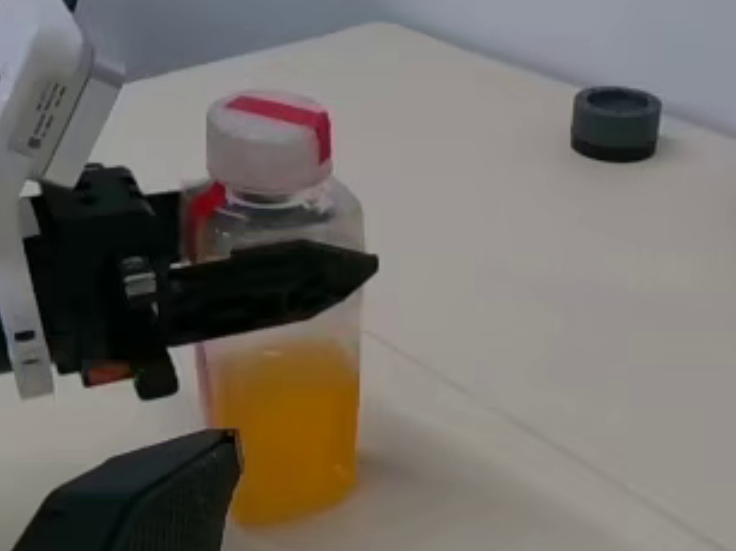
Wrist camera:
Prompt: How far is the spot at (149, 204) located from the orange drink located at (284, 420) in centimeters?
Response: 10.2

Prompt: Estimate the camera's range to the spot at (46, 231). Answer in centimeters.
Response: 29.0

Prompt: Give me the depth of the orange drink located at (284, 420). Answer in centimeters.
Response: 36.3

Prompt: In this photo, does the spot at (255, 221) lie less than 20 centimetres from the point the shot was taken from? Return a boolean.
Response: false

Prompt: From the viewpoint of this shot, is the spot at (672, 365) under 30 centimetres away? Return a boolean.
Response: false

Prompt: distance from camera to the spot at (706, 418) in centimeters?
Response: 43.1

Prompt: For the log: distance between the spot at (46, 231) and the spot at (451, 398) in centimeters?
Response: 22.0

